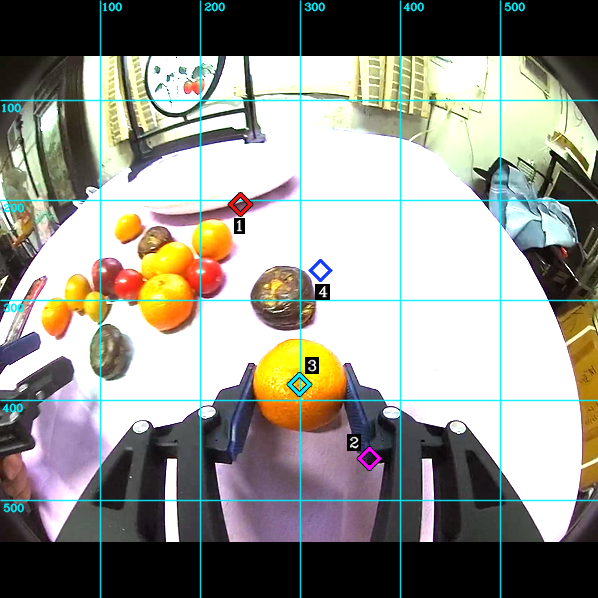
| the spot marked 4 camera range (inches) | 7.3 |
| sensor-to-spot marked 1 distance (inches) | 10.1 |
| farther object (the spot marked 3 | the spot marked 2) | spot marked 3 |
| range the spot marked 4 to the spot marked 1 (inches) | 6.0 |
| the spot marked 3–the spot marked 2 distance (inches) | 1.6 |
